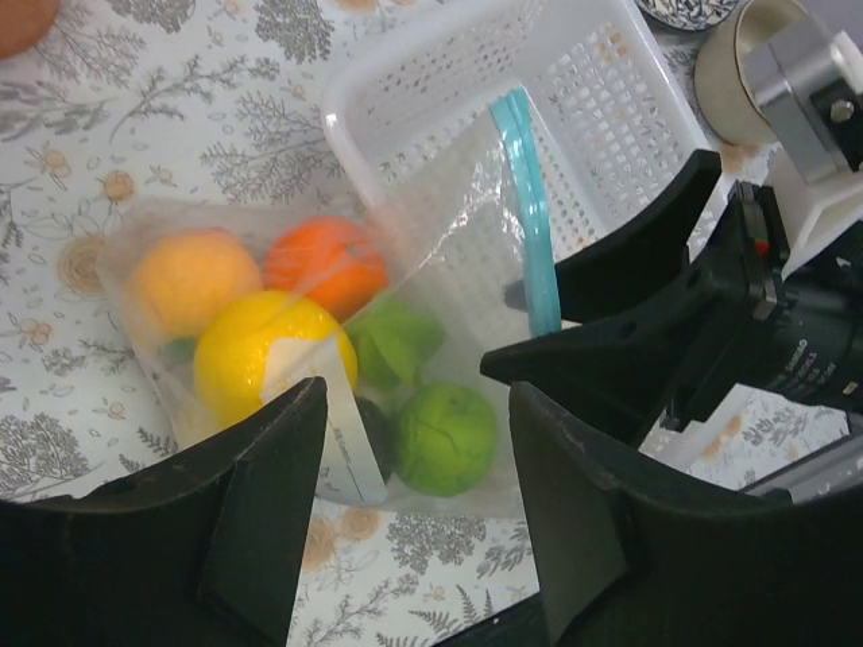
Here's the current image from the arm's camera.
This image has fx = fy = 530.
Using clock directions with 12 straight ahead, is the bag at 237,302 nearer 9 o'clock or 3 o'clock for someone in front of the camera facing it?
3 o'clock
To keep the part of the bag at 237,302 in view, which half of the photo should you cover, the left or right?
right
